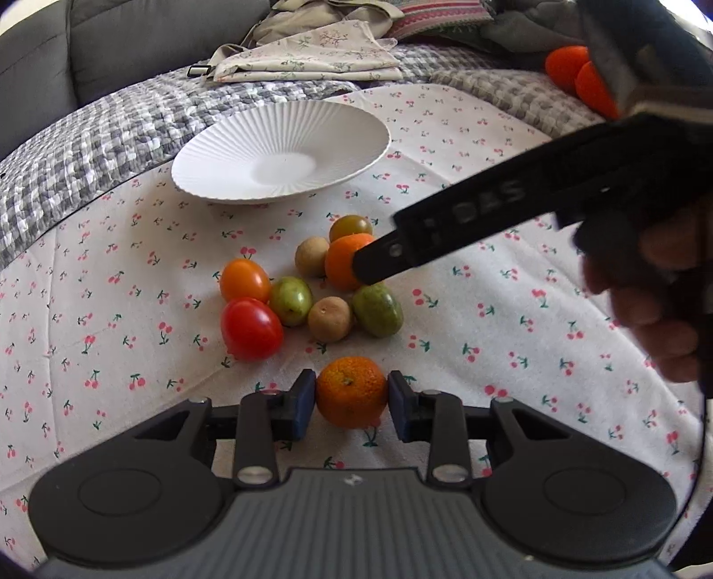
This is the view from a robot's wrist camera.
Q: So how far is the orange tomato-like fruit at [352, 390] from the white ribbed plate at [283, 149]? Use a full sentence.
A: In the real scene, the orange tomato-like fruit at [352, 390] and the white ribbed plate at [283, 149] are separated by 29.7 cm, point to point.
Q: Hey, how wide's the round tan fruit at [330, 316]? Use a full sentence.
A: The real width of the round tan fruit at [330, 316] is roughly 2.6 cm.
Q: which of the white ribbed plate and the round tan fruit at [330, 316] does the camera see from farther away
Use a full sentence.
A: In this photo, of the white ribbed plate and the round tan fruit at [330, 316], the more distant one is the white ribbed plate.
